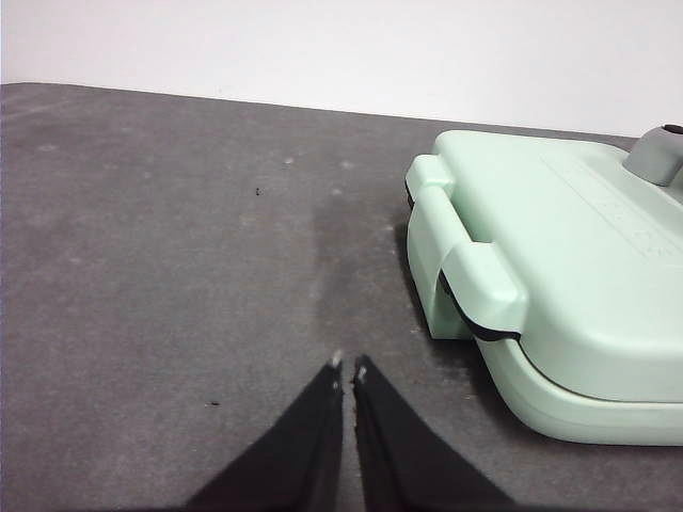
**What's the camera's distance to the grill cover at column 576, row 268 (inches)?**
9.3

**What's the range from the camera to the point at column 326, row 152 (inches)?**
21.8

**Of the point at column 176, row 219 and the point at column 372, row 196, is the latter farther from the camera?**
Yes.

